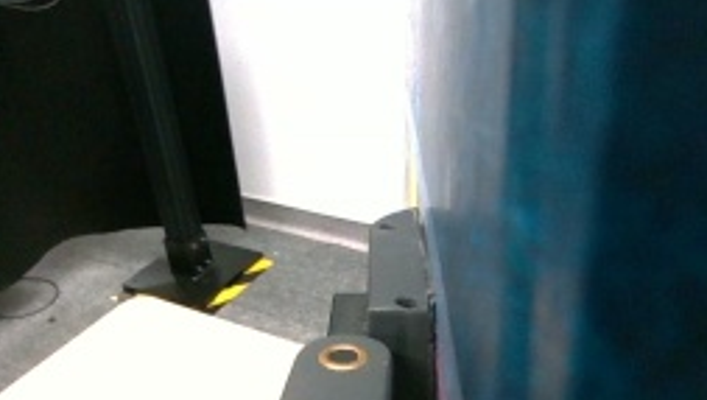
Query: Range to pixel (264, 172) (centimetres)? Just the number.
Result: 199.7
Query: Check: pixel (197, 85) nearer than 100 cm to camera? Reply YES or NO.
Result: NO
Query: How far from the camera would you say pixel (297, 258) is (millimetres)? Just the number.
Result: 1856
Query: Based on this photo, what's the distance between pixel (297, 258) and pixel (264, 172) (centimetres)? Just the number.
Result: 32.6
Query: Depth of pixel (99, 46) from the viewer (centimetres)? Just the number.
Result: 160.9
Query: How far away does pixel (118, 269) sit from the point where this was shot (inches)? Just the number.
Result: 74.6
